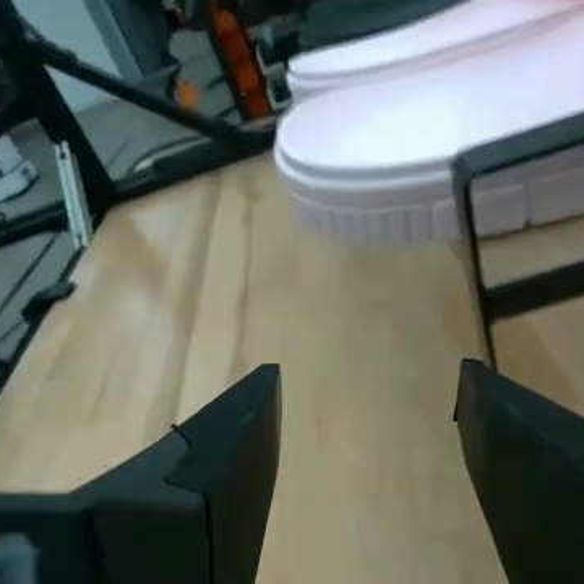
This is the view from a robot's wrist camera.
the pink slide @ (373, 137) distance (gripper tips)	7.5cm
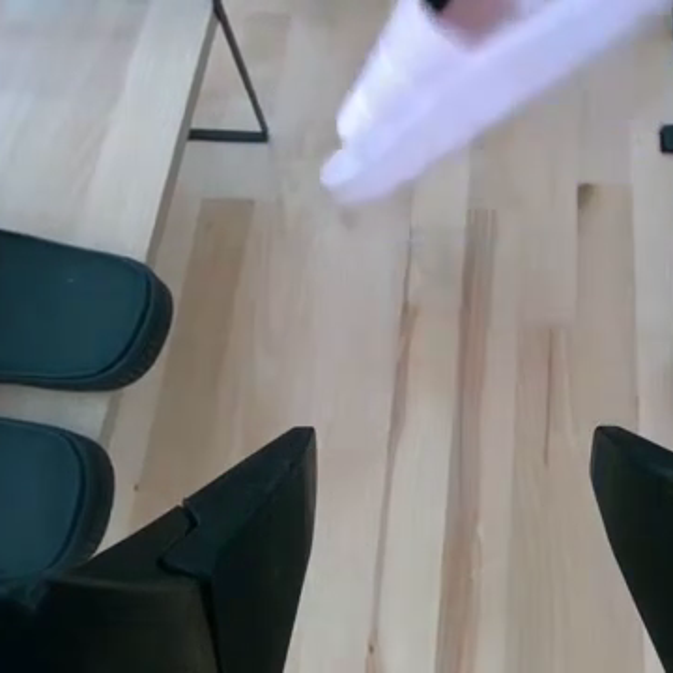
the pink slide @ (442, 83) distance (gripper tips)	19.1cm
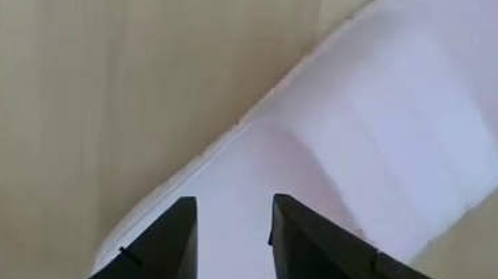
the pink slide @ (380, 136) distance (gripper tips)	8.6cm
